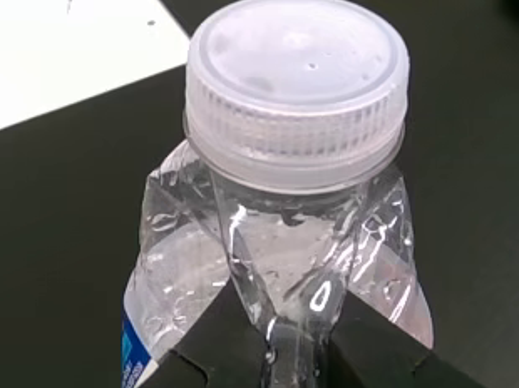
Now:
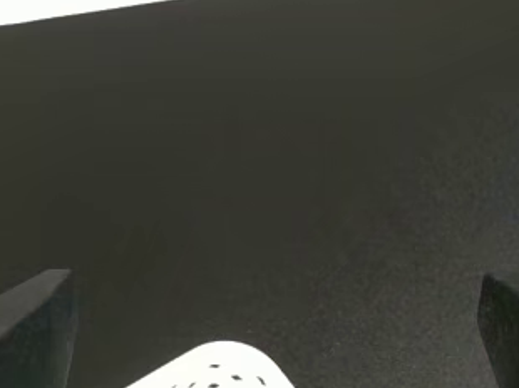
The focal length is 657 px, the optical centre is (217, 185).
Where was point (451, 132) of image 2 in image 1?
[428, 158]
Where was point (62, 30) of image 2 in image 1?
[37, 130]
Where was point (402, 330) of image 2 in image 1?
hidden
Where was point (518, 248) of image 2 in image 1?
[515, 260]
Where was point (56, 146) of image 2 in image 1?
[47, 245]
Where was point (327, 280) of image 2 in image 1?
hidden
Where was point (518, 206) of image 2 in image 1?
[507, 218]
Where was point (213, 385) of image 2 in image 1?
out of view
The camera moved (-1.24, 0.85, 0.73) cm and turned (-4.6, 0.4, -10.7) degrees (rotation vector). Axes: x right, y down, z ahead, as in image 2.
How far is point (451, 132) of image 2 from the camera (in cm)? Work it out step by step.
Same point in image 1: (428, 158)
Lens distortion: small
With the camera's turn undone = (428, 158) rotated by (4.6, -0.4, 10.7) degrees = (430, 145)
Parallax in x = 430 - 451 = -21 px
Pixels from centre = 430 - 217 = 213 px
Depth = (focal length * move right - pixels from centre * move ahead) / parallax = (657 * (-1.24) - 213 * 0.73) / (-21) = (-814.68 - 155.49) / (-21) = -970.17 / (-21) = 46.2 cm
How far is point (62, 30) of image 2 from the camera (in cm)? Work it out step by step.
Same point in image 1: (37, 130)
Lens distortion: small
With the camera's turn undone = (37, 130) rotated by (4.6, -0.4, 10.7) degrees = (48, 43)
Parallax in x = 48 - 62 = -14 px
Pixels from centre = 48 - 217 = -169 px
Depth = (focal length * move right - pixels from centre * move ahead) / parallax = (657 * (-1.24) - (-169) * 0.73) / (-14) = (-814.68 - (-123.37)) / (-14) = -691.31 / (-14) = 49.4 cm
